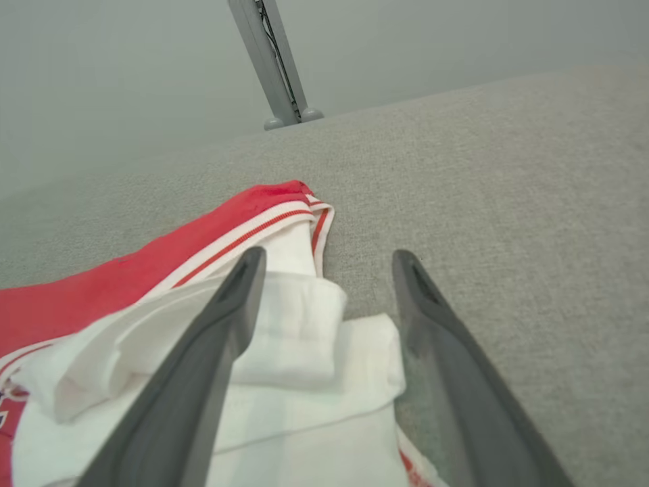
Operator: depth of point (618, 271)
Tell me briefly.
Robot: From where the picture was taken, point (618, 271) is about 12.8 cm away.
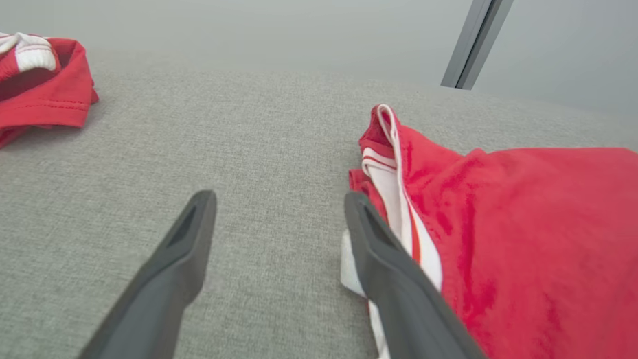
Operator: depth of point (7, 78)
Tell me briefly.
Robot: From where the picture was taken, point (7, 78) is about 20.0 cm away.
